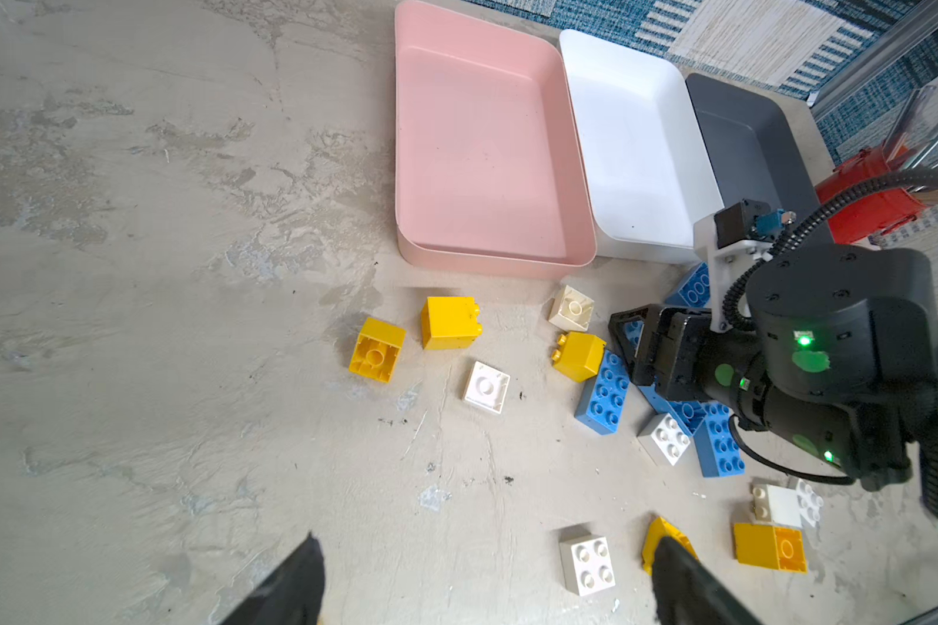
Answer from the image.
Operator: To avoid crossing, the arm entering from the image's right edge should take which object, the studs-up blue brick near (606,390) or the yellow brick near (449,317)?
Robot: the studs-up blue brick
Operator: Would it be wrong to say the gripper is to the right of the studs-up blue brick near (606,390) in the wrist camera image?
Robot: yes
